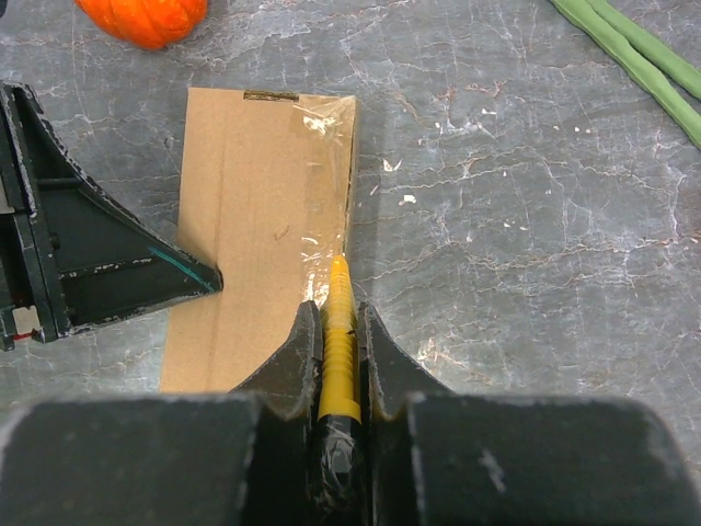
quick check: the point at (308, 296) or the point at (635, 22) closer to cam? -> the point at (308, 296)
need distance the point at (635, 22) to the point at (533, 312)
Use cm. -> 20.0 cm
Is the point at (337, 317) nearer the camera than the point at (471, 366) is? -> yes
